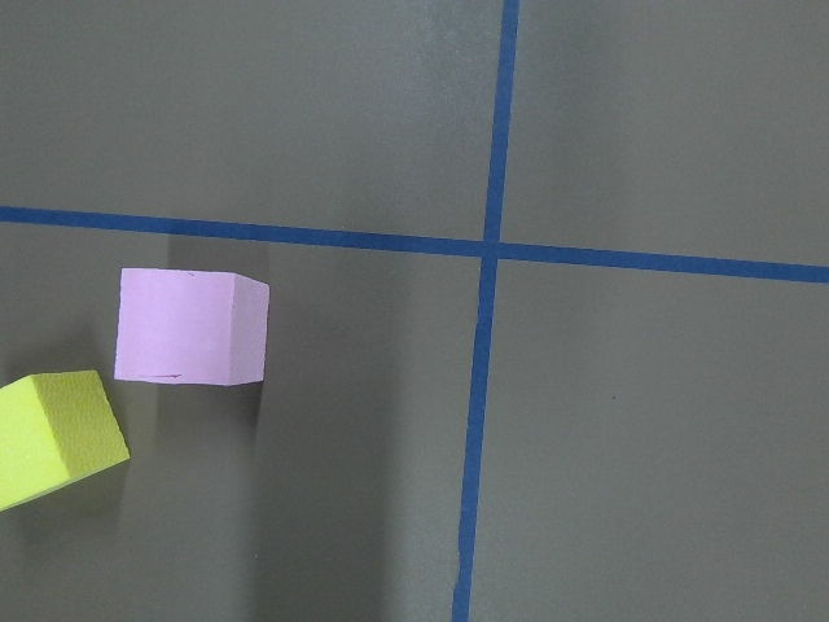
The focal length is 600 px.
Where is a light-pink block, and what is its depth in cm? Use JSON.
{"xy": [189, 328], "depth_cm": 31.6}
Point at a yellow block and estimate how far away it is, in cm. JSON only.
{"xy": [52, 434], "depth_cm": 32.0}
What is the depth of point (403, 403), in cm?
37.0
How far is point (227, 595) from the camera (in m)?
0.37
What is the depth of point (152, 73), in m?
0.39
